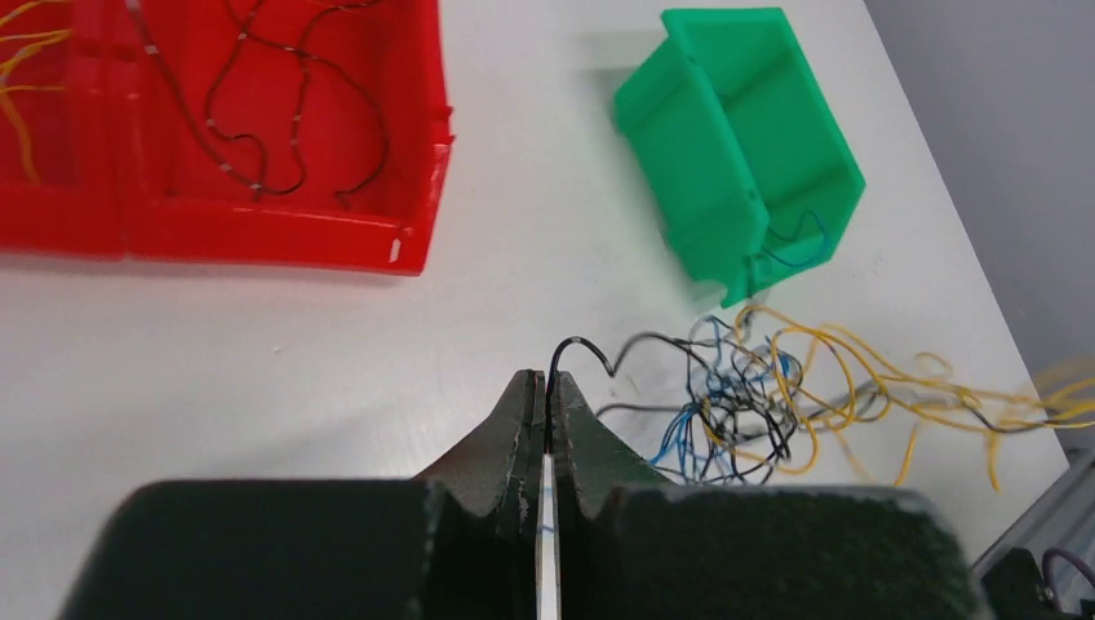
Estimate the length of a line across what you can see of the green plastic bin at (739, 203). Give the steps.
Physical size ≈ 13.3 cm
Edges: (649, 182), (822, 99)
Size in the image = √((822 - 649)² + (182 - 99)²) = 192 px
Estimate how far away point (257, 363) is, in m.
0.253
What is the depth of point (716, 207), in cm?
34.9
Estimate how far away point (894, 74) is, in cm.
61.7
